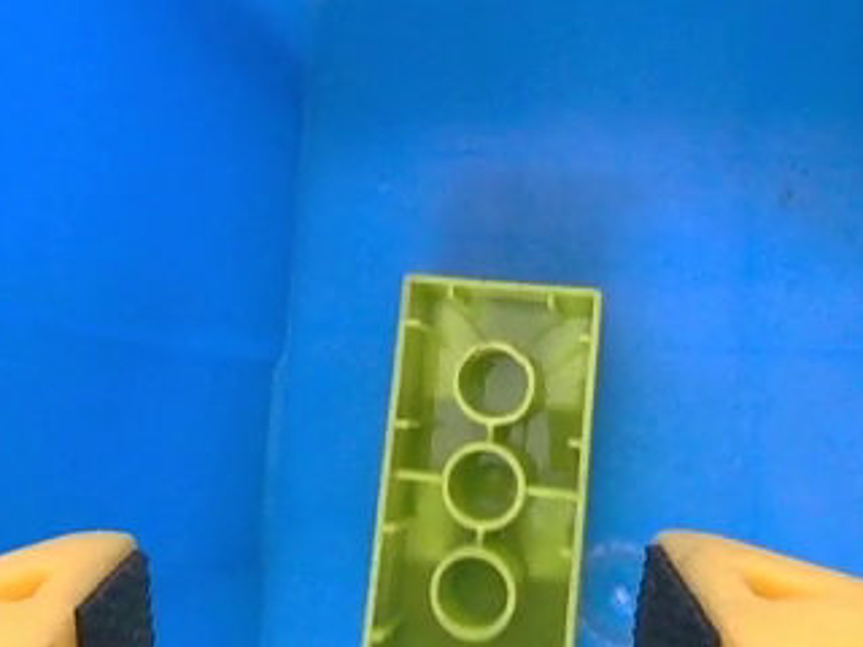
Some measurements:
### Should the gripper translate right or left in the image frame to increase separation from the lime green brick seen at [481, 505]?
Left.

### moving the gripper 0.04 m forward: do the fingertips end up short of the lime green brick seen at [481, 505]?
Yes.

